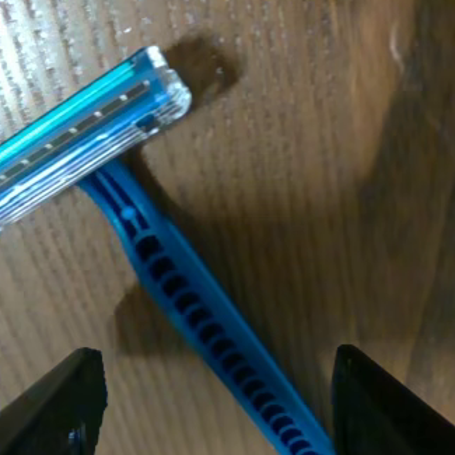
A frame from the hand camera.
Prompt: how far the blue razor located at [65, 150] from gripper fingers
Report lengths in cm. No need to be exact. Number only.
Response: 5

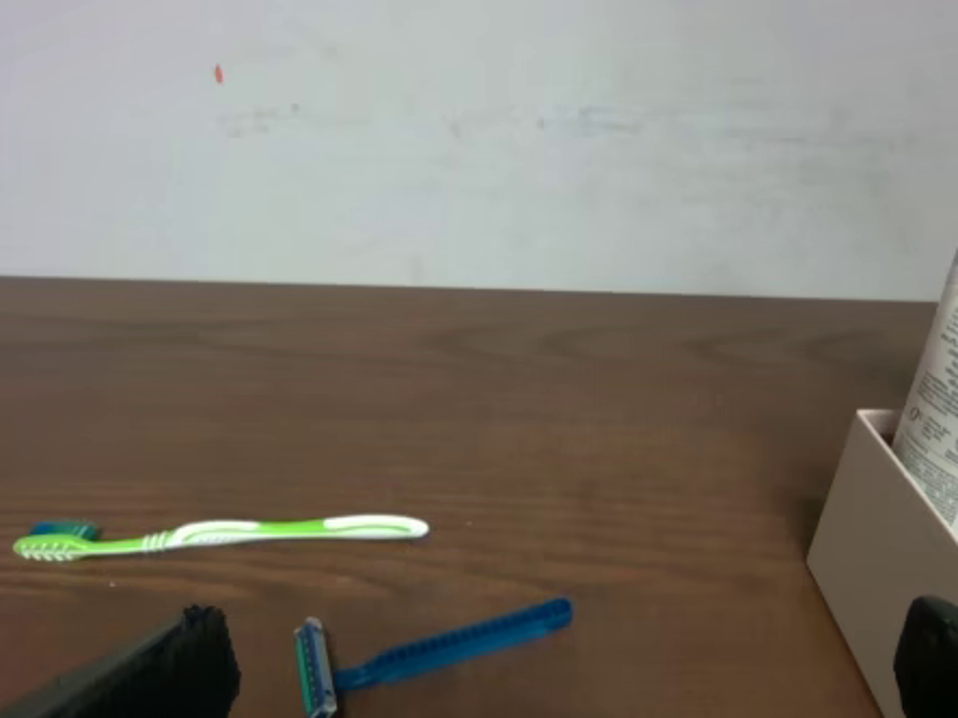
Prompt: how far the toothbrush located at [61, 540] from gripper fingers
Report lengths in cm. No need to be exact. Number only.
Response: 33

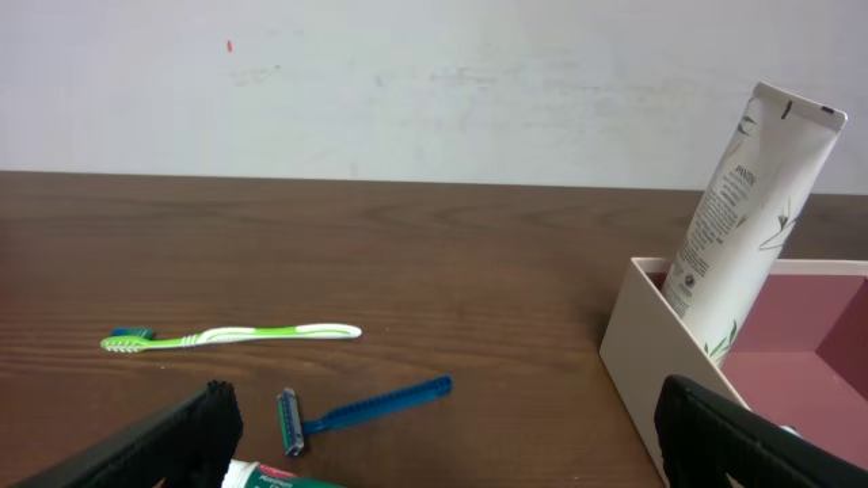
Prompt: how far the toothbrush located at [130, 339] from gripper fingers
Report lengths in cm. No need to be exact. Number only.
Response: 33

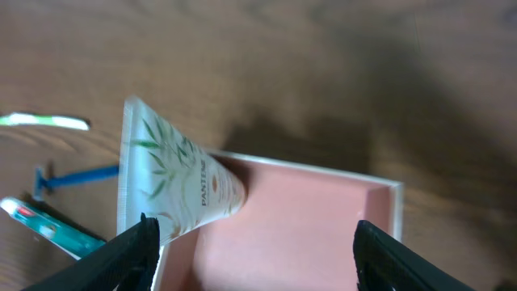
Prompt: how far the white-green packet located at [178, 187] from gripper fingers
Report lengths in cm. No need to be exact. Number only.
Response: 7

